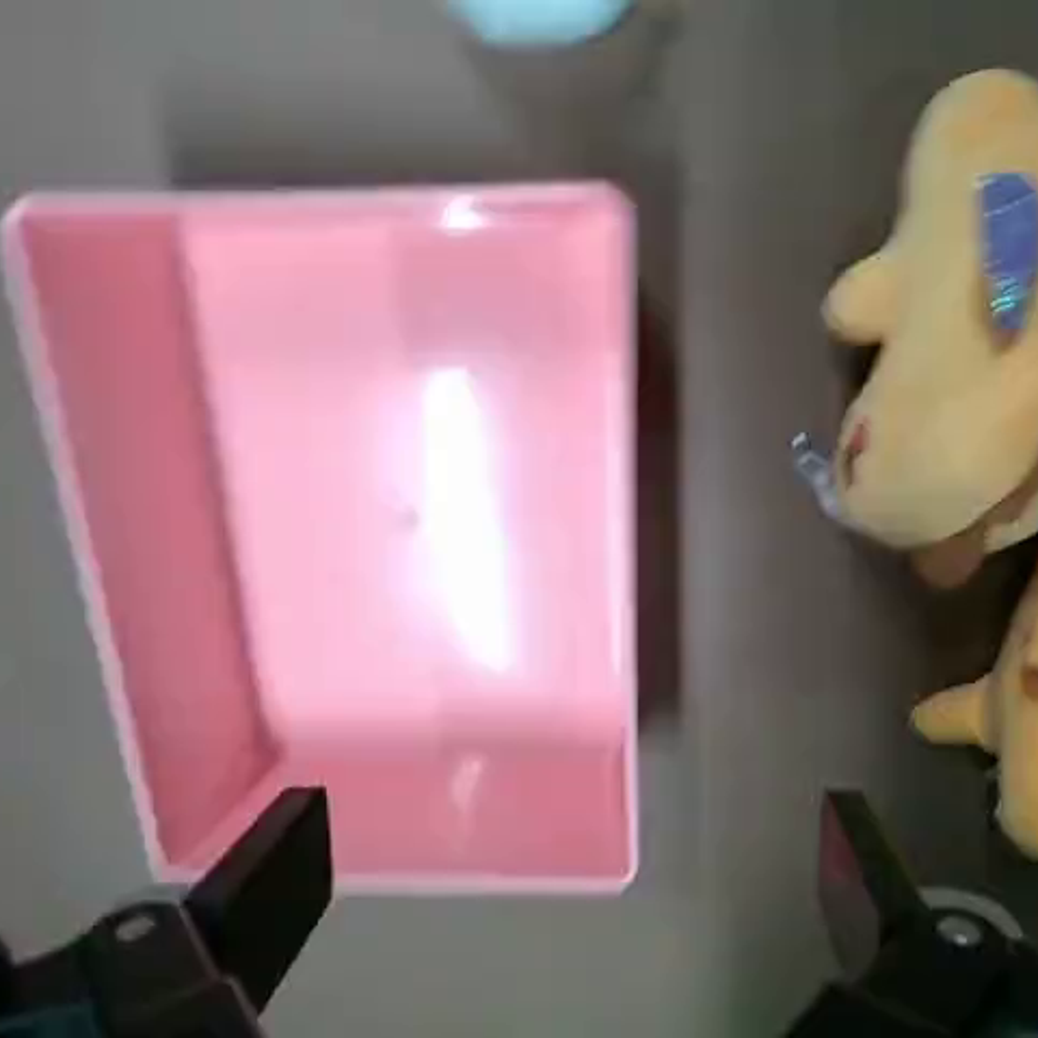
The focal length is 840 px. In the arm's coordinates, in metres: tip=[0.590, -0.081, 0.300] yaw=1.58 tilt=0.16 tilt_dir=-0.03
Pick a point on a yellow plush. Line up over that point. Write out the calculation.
Yellow plush: at (982, 427)
Going straight down, the gripper lands at: (617, 492)
Error right in the image ≈ 0.138 m
Error up in the image ≈ 0.040 m
Image right, in the arm's axes = (cos(yaw), sin(yaw)) = (cos(1.58), sin(1.58)) = (-0.009, 1.000)
Image up, in the arm's axes = (-sin(yaw), cos(yaw)) = (-1.000, -0.009)
Move = error right × image right + error up × image up = 0.138 × (-0.009, 1.000) + 0.040 × (-1.000, -0.009) = (-0.041, 0.138) m
Target = tip + move = (0.590, -0.081) + (-0.041, 0.138) = (0.549, 0.057) m
Length of the move = √((-0.041)² + 0.138²) = 0.144 m
Lined up before moving (within 0.02 m)? 0.144 ≥ 0.02, so no
